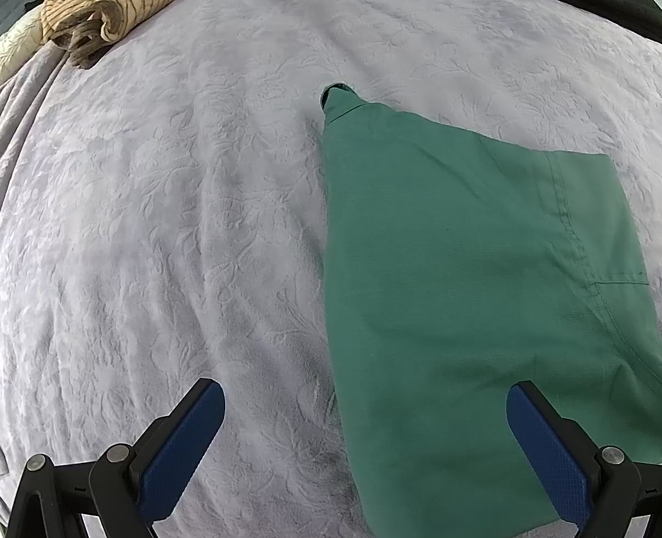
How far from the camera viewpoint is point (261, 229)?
1.002ft

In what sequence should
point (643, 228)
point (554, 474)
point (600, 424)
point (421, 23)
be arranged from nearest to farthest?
point (554, 474), point (600, 424), point (643, 228), point (421, 23)

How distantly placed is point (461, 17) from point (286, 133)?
1.079 feet

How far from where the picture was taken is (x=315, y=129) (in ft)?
1.121

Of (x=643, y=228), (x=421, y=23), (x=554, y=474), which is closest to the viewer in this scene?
(x=554, y=474)

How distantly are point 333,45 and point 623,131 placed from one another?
0.407 metres

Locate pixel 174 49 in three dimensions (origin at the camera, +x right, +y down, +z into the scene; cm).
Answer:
(-28.3, -38.7, 46.1)

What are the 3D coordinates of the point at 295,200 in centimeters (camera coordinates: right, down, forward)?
(-3.4, -6.4, 31.2)

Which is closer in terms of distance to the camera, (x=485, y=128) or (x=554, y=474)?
(x=554, y=474)

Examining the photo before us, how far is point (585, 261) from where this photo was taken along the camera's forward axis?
8.98 inches

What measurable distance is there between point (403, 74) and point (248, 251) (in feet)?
0.915

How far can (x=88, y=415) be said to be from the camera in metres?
0.268

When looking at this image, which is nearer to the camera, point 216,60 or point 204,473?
point 204,473

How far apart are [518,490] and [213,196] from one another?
0.362 m

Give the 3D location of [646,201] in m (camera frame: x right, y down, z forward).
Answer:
(0.368, -0.088, 0.265)

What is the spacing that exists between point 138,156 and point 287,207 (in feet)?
0.787

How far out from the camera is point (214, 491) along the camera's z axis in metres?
0.229

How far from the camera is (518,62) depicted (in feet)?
1.107

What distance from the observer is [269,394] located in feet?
0.834

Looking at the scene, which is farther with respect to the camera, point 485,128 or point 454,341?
point 485,128

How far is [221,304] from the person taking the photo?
0.948 feet

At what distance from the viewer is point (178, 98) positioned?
1.346 ft

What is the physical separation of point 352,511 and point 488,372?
0.152 metres
